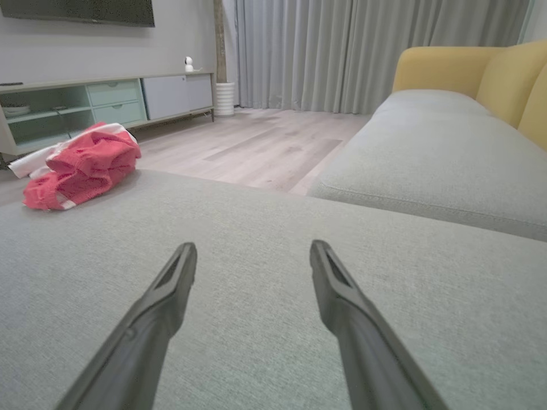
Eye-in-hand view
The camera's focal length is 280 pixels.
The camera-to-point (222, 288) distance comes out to 0.24 meters.
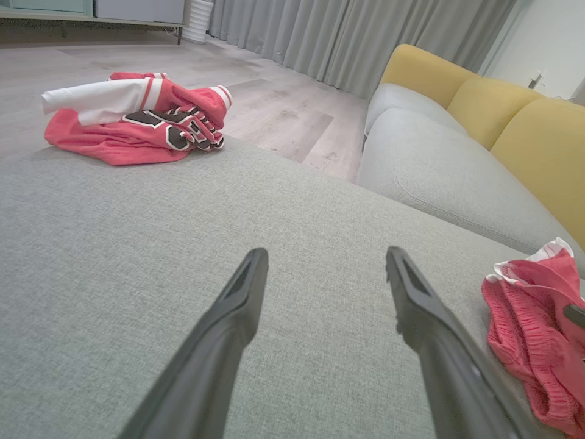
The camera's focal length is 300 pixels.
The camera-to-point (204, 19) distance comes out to 3.00 meters.
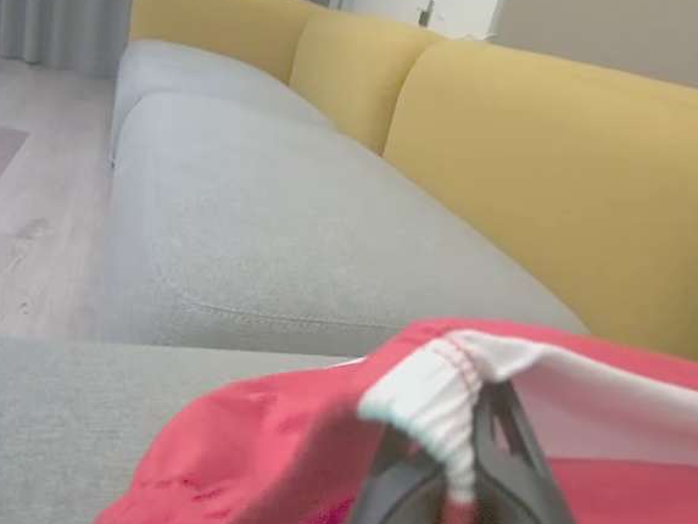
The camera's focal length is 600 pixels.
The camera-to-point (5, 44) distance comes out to 3.34 meters.
